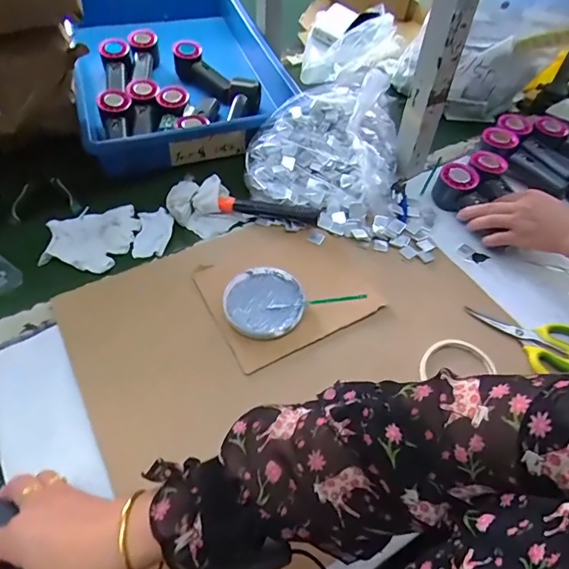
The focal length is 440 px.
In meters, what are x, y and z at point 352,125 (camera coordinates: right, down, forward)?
(0.110, -0.259, 0.722)

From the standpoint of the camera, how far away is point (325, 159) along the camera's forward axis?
27.87 inches

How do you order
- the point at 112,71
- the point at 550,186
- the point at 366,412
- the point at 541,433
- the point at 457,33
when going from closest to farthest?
the point at 541,433
the point at 366,412
the point at 457,33
the point at 550,186
the point at 112,71

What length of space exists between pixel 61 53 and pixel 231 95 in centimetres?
29.1

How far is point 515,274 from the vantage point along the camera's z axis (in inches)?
24.63

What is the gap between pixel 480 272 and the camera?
62.9 centimetres

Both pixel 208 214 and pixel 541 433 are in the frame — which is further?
pixel 208 214

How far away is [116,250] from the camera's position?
0.63 meters

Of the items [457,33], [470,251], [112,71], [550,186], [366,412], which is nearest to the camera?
[366,412]

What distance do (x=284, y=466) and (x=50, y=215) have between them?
557 mm

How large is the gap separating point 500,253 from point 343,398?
1.346 feet

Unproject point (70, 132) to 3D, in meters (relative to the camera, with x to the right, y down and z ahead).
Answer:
(-0.362, -0.257, 0.751)

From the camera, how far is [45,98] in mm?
705

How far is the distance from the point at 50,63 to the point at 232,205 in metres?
0.35

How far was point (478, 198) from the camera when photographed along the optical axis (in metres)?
0.66

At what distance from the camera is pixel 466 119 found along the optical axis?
894 millimetres

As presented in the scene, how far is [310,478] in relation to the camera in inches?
12.22

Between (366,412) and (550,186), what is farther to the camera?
(550,186)

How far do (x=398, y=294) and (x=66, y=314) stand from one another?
421 mm

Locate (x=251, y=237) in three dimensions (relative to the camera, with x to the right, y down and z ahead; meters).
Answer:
(-0.047, -0.068, 0.637)

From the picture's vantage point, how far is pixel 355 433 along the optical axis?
31.3 centimetres

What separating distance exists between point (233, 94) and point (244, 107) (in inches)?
1.46

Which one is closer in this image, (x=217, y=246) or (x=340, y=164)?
(x=217, y=246)
